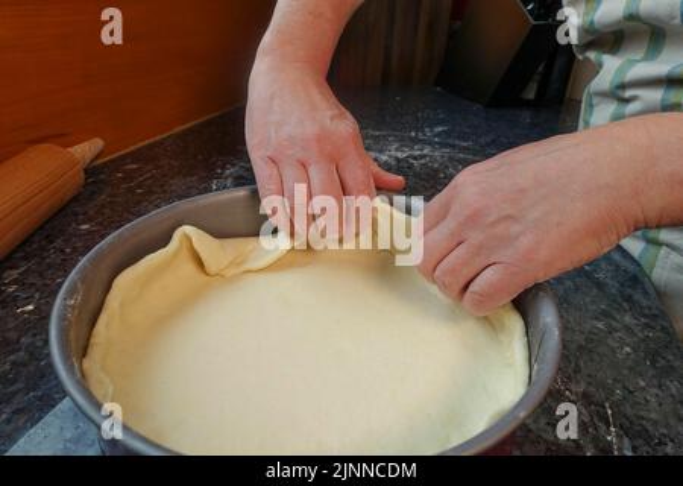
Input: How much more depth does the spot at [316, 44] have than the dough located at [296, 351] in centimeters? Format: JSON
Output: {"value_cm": 15.4}
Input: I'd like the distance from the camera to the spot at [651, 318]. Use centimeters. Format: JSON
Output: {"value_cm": 52.6}
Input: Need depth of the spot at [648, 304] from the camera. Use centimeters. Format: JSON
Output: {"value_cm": 53.9}
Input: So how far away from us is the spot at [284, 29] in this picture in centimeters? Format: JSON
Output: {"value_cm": 58.7}
